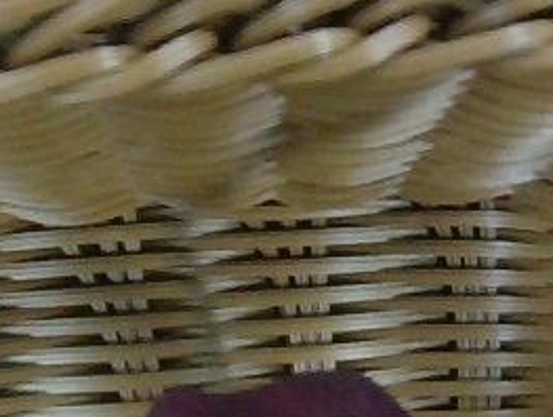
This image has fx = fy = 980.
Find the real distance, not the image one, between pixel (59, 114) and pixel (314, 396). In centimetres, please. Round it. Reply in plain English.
In the real scene, pixel (59, 114) and pixel (314, 396) are separated by 5 cm, point to point.
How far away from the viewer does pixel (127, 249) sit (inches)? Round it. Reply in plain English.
Pixel (127, 249) lies at roughly 7 in from the camera.
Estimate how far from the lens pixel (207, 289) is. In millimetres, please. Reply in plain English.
The distance from the camera to pixel (207, 289) is 181 mm.
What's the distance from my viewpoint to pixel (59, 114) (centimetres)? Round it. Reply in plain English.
The range from the camera to pixel (59, 114) is 13 cm.
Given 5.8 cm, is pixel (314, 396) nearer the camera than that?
No
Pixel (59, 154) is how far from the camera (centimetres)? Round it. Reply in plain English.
The distance from the camera to pixel (59, 154) is 14 cm.
